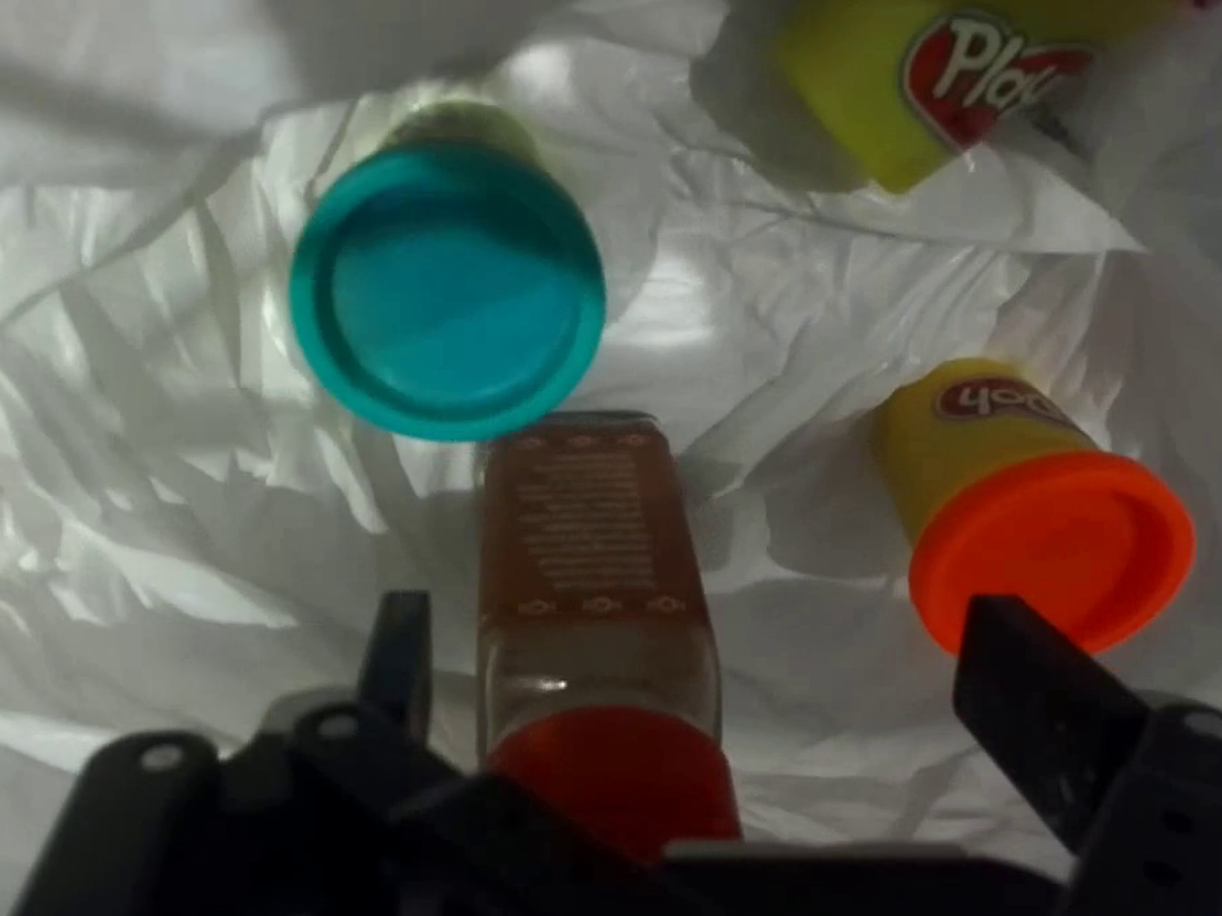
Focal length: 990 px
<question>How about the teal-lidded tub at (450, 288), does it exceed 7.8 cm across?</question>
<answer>nope</answer>
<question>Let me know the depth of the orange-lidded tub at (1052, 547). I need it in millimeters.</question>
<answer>191</answer>
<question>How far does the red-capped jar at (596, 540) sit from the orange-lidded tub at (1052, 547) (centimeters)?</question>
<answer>8.9</answer>
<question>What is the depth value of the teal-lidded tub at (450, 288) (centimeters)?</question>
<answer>15.9</answer>
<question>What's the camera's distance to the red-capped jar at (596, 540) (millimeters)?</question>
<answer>185</answer>
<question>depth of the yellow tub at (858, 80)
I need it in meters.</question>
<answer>0.152</answer>
